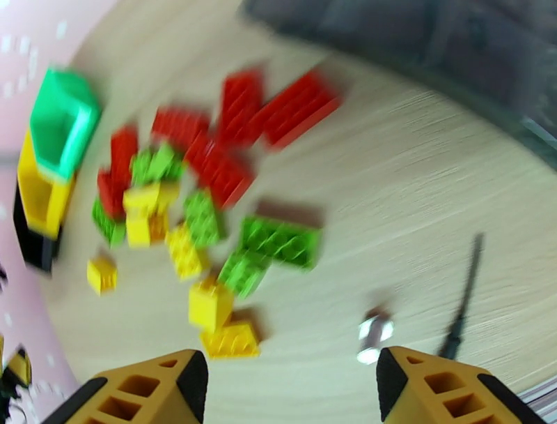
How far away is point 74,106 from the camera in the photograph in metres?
0.288

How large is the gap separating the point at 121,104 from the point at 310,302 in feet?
1.107

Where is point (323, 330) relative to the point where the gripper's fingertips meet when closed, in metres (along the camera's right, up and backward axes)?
(0.029, -0.048, -0.153)

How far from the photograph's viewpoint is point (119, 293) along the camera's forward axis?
355 mm

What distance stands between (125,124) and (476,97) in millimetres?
373

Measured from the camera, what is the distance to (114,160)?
0.975ft

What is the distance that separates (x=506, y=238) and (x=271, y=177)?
0.661 ft

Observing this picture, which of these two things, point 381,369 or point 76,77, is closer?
point 381,369

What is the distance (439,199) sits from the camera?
7.75 inches

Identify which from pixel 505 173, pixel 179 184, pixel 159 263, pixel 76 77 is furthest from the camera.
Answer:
pixel 76 77

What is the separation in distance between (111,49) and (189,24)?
0.176m

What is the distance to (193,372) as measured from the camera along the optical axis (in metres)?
0.079

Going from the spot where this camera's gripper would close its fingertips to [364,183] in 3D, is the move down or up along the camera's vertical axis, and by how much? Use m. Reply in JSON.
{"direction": "up", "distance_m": 0.076}

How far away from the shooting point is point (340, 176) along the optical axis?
8.84 inches

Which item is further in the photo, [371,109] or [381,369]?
[371,109]

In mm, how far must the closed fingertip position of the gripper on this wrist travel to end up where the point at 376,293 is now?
149

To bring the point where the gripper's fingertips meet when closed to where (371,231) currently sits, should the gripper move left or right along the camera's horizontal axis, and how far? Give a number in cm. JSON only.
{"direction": "right", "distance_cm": 6.2}

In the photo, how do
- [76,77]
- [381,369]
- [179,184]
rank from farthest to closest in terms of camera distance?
[76,77] → [179,184] → [381,369]

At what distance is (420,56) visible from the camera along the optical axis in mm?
140

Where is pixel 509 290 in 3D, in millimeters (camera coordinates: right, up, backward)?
(179, -57, -177)

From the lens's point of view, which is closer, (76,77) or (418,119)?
(418,119)

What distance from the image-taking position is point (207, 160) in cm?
24.4

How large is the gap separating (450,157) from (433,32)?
95 mm

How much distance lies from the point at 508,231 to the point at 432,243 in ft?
0.221

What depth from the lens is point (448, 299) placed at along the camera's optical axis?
0.199 m

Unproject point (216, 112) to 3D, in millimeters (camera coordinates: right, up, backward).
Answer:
(-68, 102, -262)

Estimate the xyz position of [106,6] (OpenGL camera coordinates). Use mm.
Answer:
(-326, 382, -325)
